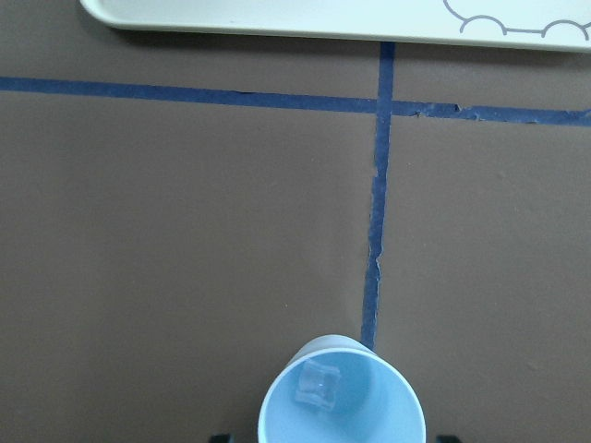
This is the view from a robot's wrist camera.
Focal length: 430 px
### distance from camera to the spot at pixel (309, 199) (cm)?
The spot at pixel (309, 199) sits about 28.4 centimetres away.

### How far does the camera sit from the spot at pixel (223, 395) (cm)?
The spot at pixel (223, 395) sits about 27.9 centimetres away.

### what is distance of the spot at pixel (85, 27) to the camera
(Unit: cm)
Roughly 29.7 centimetres from the viewpoint.

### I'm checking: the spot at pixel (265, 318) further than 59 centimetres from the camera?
No.

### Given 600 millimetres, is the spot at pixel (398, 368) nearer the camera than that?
Yes.

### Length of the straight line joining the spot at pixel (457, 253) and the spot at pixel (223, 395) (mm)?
Close to 179 millimetres.

